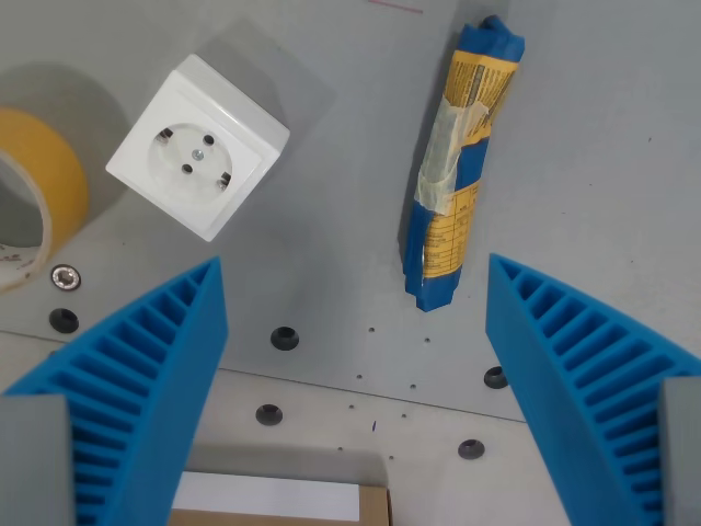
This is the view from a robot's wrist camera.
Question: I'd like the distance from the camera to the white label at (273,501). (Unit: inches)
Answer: Somewhere near 17.8 inches.

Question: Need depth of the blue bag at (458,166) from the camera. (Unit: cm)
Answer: Roughly 34.0 centimeters.

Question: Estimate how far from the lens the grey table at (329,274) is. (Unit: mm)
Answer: Around 400 millimeters.

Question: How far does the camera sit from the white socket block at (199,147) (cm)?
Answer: Roughly 33.1 centimeters from the viewpoint.

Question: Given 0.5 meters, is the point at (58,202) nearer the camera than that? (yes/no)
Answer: yes

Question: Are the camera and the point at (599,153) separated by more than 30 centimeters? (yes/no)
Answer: yes

